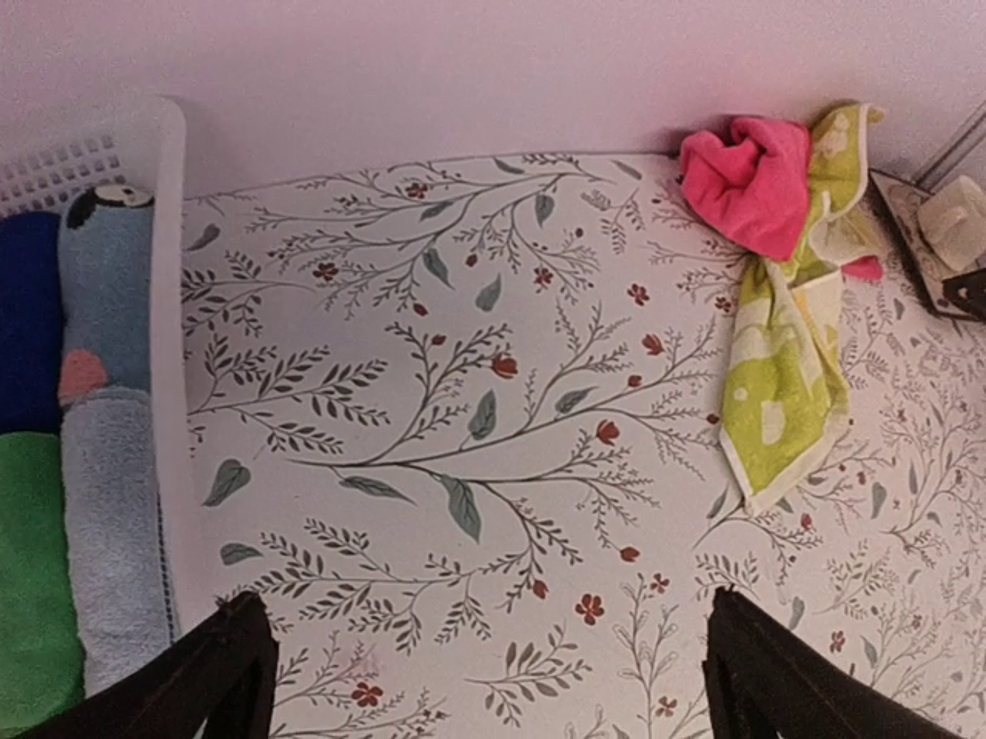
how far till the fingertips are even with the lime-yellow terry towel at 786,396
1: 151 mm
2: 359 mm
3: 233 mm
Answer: 3: 233 mm
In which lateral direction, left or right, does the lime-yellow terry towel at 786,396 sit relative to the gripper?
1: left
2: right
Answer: 2: right
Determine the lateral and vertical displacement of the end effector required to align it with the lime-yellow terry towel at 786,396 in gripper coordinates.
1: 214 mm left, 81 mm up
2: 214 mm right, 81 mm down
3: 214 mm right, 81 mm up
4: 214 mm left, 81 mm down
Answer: 2: 214 mm right, 81 mm down
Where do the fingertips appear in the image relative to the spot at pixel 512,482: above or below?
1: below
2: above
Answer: 1: below
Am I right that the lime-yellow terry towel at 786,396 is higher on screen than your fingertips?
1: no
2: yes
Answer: 2: yes
